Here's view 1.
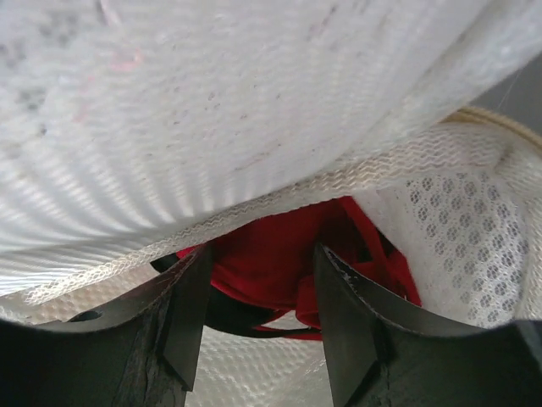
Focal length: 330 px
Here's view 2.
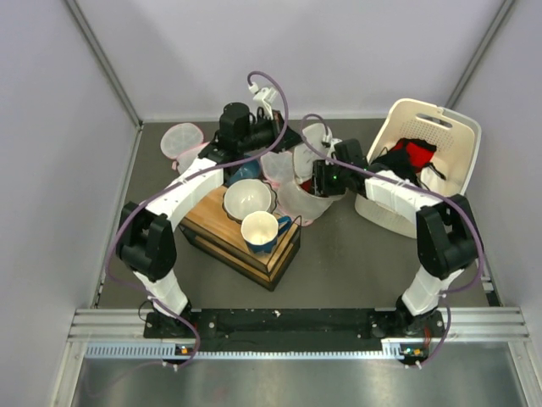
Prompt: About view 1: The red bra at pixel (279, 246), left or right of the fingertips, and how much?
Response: right: 0.3 in

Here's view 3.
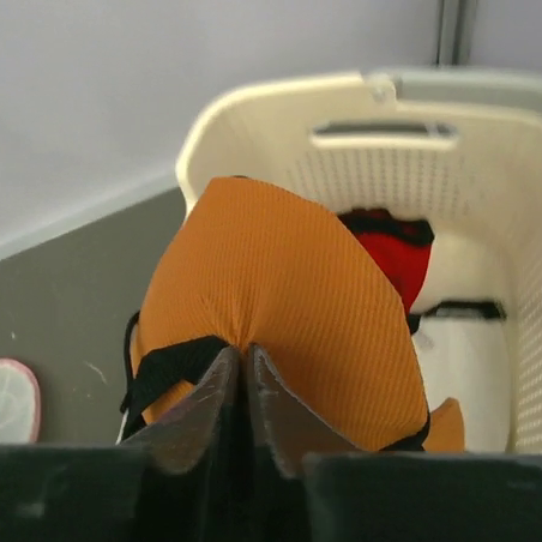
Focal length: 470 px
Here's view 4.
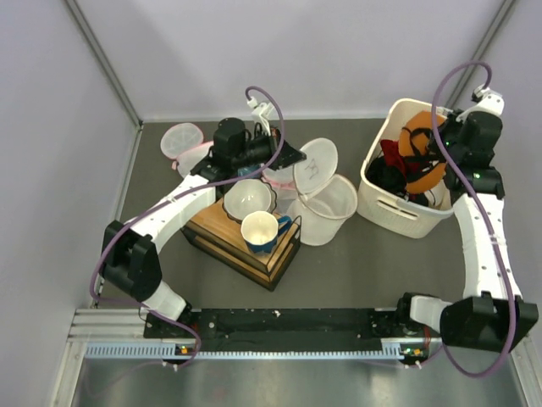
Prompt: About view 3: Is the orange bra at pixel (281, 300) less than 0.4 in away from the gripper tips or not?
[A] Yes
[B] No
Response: [B] No

